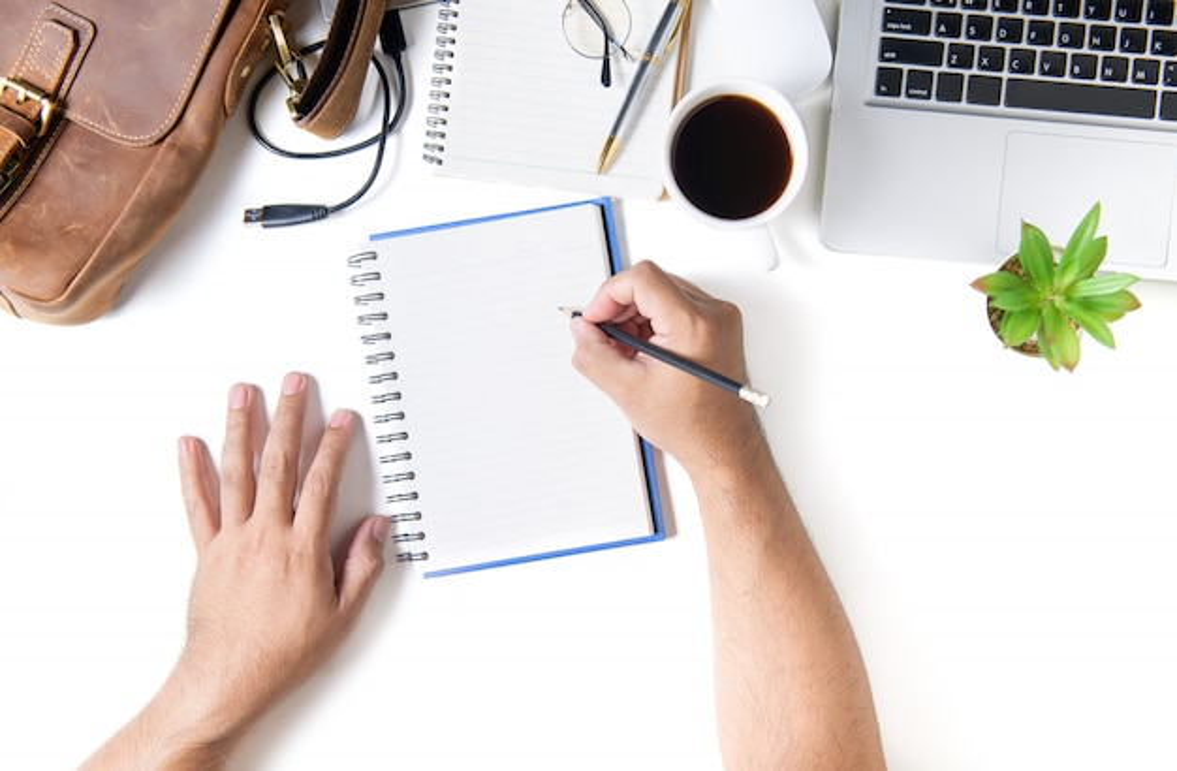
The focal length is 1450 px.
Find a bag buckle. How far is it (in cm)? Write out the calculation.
Position in the image: (288, 64)
Opposite edges: (275, 14), (298, 117)
Size in the image = sqrt((298 - 275)^2 + (117 - 14)^2) = 106 px
True size: about 6.2 cm
Depth = focal length * true size / size in the image = 1450 * 6.2 / 106 = 84.8 cm
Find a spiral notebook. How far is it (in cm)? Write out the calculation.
Position in the image: (499, 392)
Opposite edges: (461, 222), (533, 557)
Size in the image = sqrt((533 - 461)^2 + (557 - 222)^2) = 343 px
True size: about 20.8 cm
Depth = focal length * true size / size in the image = 1450 * 20.8 / 343 = 87.9 cm
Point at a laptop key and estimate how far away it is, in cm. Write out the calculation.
Position in the image: (1080, 98)
Opposite edges: (1006, 91), (1155, 104)
Size in the image = sqrt((1155 - 1006)^2 + (104 - 91)^2) = 150 px
True size: about 8.5 cm
Depth = focal length * true size / size in the image = 1450 * 8.5 / 150 = 82.2 cm
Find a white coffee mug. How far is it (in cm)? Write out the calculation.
Position in the image: (736, 155)
Opposite edges: (721, 83), (769, 267)
Size in the image = sqrt((769 - 721)^2 + (267 - 83)^2) = 190 px
True size: about 10.6 cm
Depth = focal length * true size / size in the image = 1450 * 10.6 / 190 = 80.9 cm
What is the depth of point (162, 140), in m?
0.82
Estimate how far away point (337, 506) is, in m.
0.90
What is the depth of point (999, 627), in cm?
88.3
